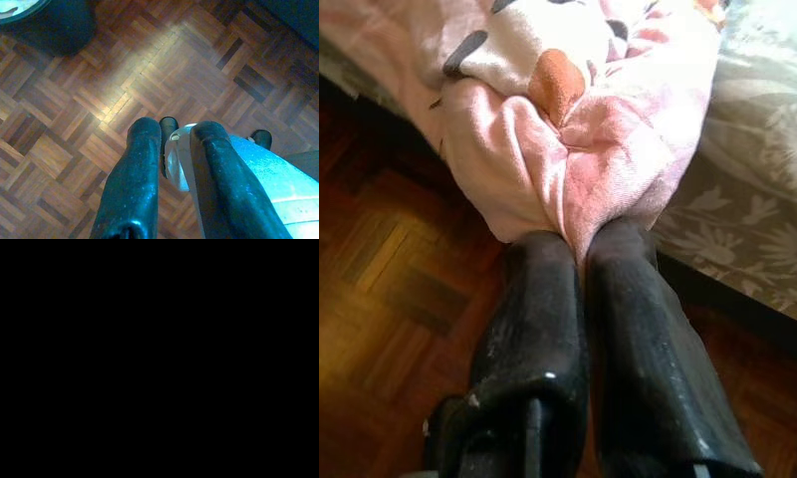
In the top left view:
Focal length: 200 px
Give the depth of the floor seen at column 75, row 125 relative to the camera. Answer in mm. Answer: 641 millimeters
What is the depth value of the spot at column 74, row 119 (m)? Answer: 0.641 meters
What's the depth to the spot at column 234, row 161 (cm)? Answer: 6.5 centimeters
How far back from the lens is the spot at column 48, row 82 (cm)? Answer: 63.9 centimeters
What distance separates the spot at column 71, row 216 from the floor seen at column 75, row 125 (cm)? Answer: 29.3 centimeters
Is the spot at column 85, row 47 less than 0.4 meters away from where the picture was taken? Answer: no
